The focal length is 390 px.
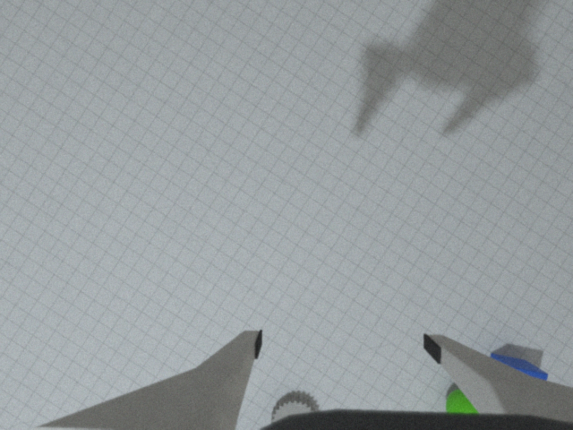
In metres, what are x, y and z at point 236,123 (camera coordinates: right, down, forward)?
(-0.056, -0.103, 0.432)

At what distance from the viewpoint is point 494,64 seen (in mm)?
433

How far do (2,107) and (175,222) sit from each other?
0.758 ft

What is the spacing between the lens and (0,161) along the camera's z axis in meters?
0.431

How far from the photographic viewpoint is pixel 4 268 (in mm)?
431

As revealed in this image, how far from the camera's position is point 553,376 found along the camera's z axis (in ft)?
1.428

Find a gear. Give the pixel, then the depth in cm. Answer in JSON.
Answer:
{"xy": [291, 407], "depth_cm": 41.6}

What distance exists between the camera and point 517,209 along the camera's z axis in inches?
17.09

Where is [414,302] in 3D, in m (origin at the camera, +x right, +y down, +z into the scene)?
(0.143, 0.098, 0.434)

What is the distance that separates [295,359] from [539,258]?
0.297m

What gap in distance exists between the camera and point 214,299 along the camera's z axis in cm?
43.3

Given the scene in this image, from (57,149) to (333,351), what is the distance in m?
0.382

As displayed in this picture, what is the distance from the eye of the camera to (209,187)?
432mm

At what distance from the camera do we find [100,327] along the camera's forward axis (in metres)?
0.432

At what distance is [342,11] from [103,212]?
1.146 feet
